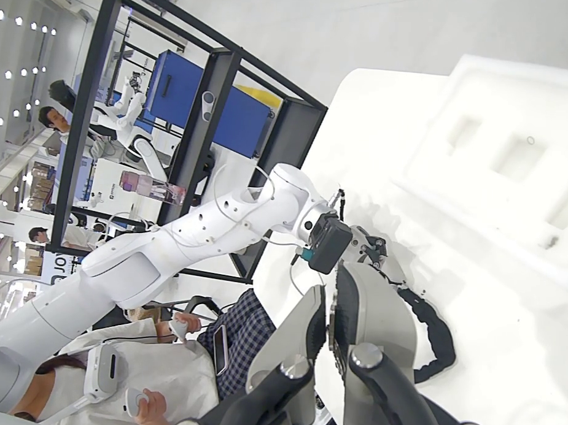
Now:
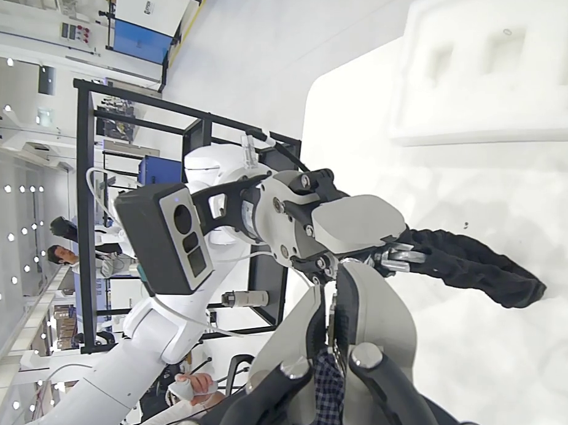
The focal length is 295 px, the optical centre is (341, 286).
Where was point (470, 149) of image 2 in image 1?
[455, 226]
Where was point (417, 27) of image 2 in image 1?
[460, 82]
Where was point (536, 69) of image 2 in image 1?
[535, 193]
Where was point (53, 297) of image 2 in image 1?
[35, 153]
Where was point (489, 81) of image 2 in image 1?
[494, 178]
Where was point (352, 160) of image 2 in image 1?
[358, 172]
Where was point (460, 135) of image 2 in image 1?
[449, 214]
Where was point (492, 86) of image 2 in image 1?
[493, 185]
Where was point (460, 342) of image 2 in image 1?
hidden
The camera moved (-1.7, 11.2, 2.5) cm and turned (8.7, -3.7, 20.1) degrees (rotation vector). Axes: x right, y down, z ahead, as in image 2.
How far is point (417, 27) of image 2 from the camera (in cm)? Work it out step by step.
In image 1: (460, 82)
Lens distortion: too large to triangulate
Depth ≈ 41.7 cm
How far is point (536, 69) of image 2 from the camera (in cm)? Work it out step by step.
In image 1: (535, 193)
Lens distortion: too large to triangulate
Depth ≈ 30.8 cm
